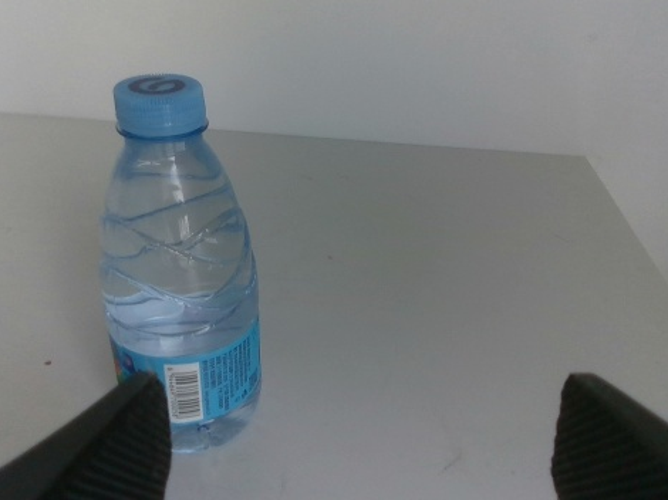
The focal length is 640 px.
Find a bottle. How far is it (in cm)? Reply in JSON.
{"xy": [179, 267], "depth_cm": 24.2}
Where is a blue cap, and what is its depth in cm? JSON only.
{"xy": [159, 107], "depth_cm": 21.4}
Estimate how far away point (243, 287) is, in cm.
26.5
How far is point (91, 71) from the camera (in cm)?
61.9
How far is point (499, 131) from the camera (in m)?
0.631
